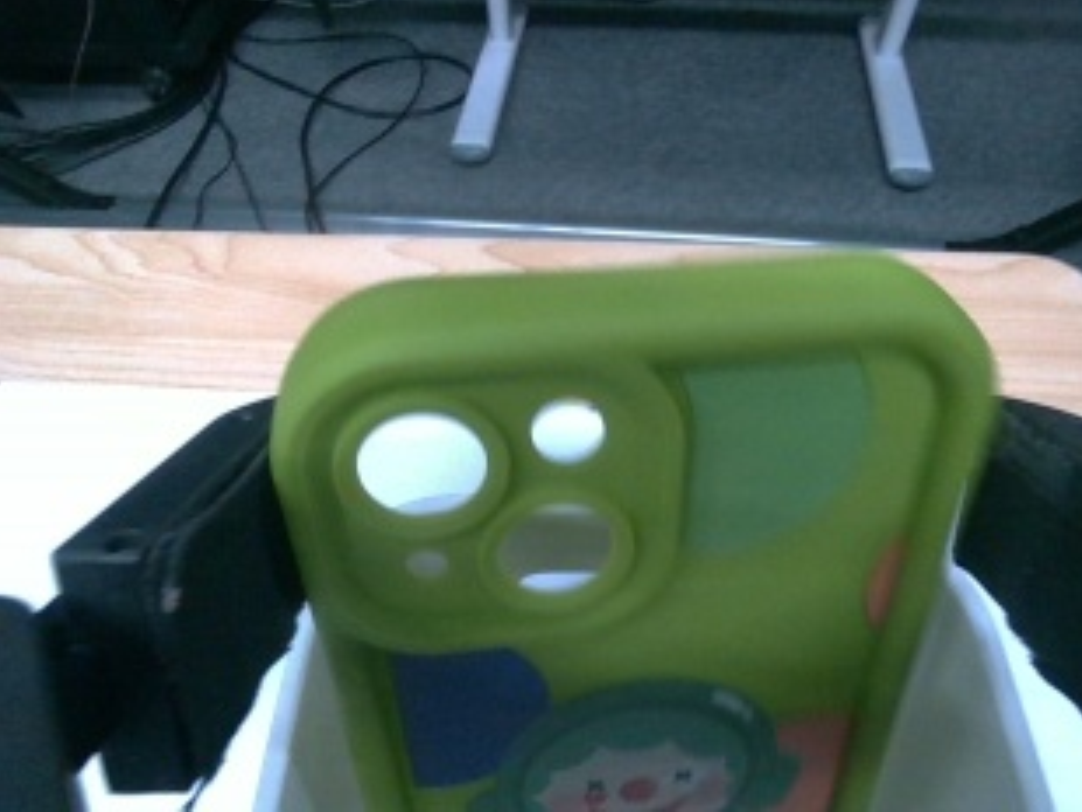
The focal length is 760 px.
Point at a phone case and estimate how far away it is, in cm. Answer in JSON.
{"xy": [625, 470], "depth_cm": 7.5}
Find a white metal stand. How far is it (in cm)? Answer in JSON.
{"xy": [884, 29], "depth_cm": 143.7}
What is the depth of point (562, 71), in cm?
152.6
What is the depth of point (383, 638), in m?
0.08
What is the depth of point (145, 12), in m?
1.30
